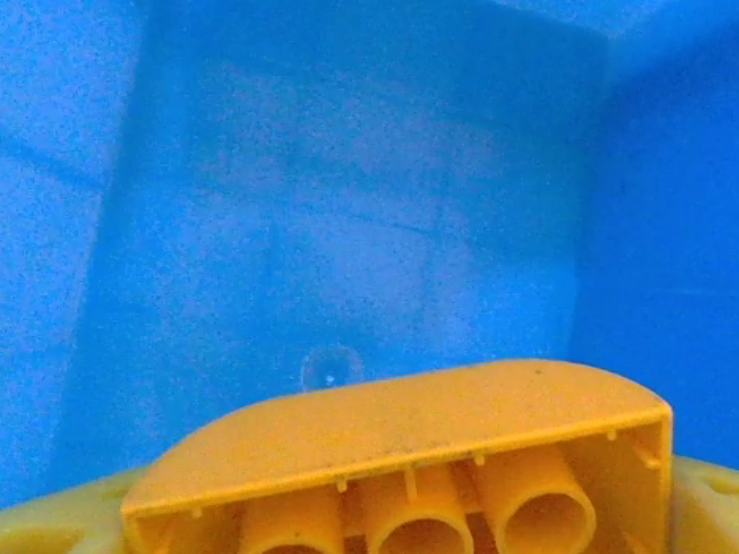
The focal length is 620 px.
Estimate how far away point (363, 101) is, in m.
0.165
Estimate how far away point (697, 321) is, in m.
0.130
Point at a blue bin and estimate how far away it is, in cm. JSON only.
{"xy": [266, 136], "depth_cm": 15.9}
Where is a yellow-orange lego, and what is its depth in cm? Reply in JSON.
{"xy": [483, 497], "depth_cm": 8.1}
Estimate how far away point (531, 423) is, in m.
0.074
